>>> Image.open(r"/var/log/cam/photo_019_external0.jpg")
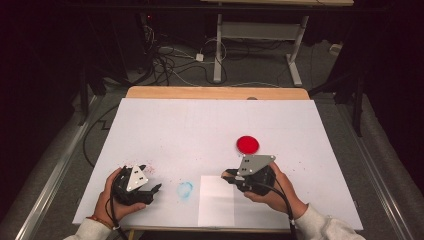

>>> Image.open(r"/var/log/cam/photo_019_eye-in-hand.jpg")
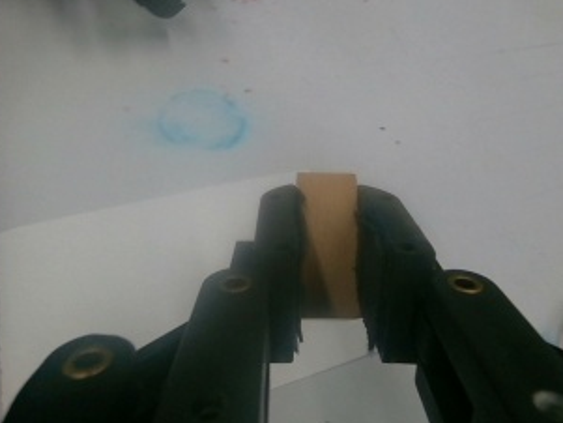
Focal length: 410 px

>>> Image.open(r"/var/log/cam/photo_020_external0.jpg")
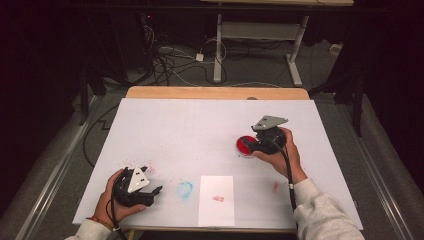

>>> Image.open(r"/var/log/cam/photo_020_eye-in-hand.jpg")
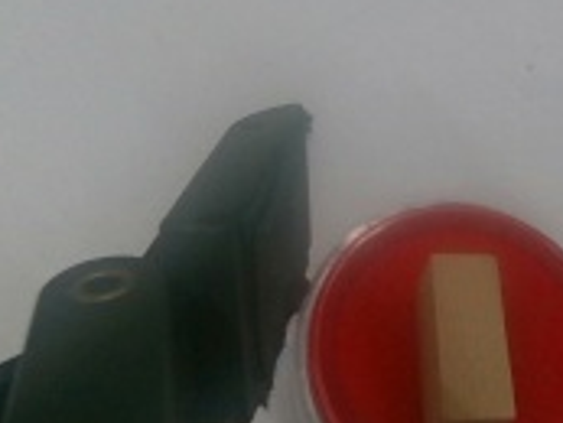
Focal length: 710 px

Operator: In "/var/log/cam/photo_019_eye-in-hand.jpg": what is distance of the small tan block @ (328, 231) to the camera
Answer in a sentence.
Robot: The distance between the lens and the small tan block @ (328, 231) is 10.1 centimeters.
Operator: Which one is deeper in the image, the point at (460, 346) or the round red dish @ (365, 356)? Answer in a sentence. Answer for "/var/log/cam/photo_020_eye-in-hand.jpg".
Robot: Given the round red dish @ (365, 356) and the point at (460, 346), the farther one from the lens is the round red dish @ (365, 356).
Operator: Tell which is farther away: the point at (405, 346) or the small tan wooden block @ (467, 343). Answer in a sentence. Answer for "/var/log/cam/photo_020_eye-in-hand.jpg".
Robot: Checking the point at (405, 346) against the small tan wooden block @ (467, 343), the farther from the camera turns out to be the point at (405, 346).
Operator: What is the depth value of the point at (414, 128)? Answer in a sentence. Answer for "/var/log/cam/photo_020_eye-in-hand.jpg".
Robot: Looking through the camera, the point at (414, 128) is about 21.4 centimeters away.
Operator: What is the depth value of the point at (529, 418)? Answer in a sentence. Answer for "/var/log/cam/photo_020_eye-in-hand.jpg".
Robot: As far as I can tell, the point at (529, 418) is 16.2 centimeters from the camera.
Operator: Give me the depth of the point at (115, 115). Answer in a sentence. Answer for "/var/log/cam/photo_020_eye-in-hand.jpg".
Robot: Seen from the camera, the point at (115, 115) lies at a depth of 21.4 centimeters.
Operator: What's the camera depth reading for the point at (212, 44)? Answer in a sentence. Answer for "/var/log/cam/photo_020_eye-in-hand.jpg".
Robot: Seen from the camera, the point at (212, 44) lies at a depth of 22.7 centimeters.
